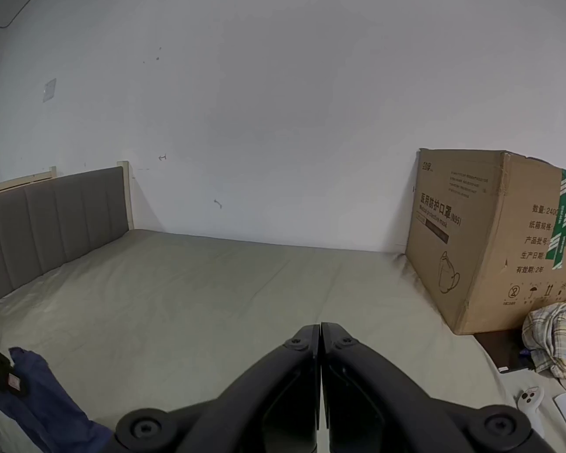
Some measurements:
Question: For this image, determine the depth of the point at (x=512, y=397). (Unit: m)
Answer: I'd say 0.281 m.

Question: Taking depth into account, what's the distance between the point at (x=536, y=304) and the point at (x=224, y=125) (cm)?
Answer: 140.0 cm or so.

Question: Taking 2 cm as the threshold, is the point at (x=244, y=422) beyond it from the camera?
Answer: yes

